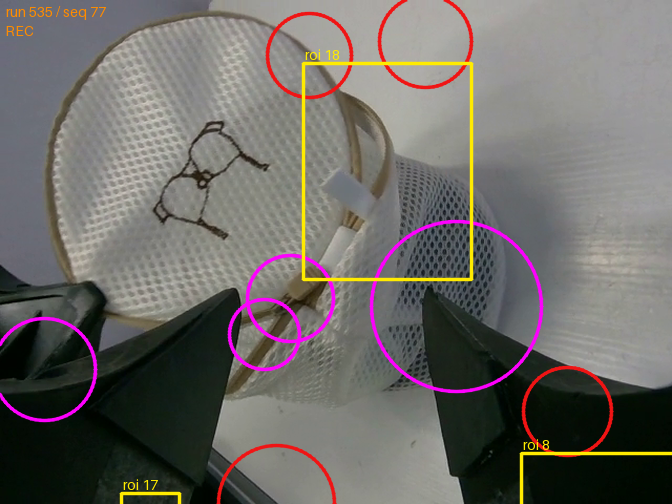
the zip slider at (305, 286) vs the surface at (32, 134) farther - the surface at (32, 134)
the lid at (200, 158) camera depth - 7.8 inches
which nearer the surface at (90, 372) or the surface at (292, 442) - the surface at (90, 372)
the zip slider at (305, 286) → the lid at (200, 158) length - 3.2 inches
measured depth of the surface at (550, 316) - 9.4 inches
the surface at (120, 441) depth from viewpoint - 2.8 inches
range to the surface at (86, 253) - 7.9 inches
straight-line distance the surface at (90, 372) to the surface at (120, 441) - 0.6 inches
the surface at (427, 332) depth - 5.6 inches
